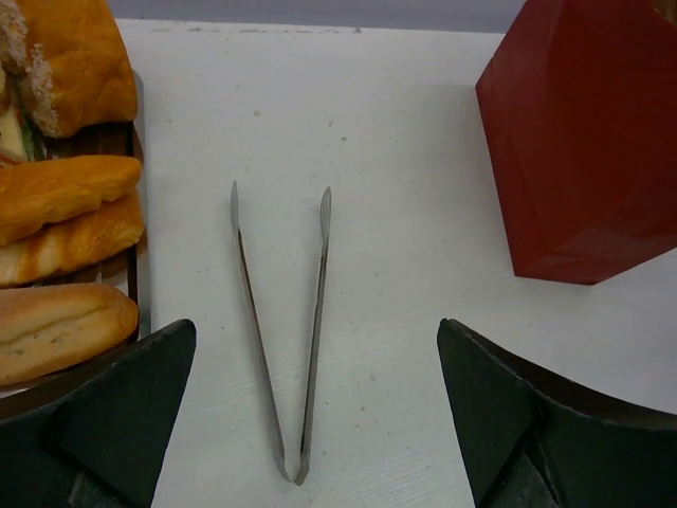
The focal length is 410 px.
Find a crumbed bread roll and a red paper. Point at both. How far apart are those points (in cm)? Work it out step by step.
Crumbed bread roll: pixel (48, 191), depth: about 29.2 cm
Red paper: pixel (577, 87), depth: about 39.9 cm
Offset in the image plane: about 45.5 cm
Depth offset = 39.9 - 29.2 = 10.7 cm
Total distance = sqrt(offset in the image plane^2 + depth offset^2) = sqrt(45.5^2 + 10.7^2) = 46.7 cm
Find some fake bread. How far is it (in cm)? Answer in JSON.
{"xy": [65, 248], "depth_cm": 31.9}
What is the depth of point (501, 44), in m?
0.541
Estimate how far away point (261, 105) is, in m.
0.496
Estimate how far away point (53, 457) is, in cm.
7.2
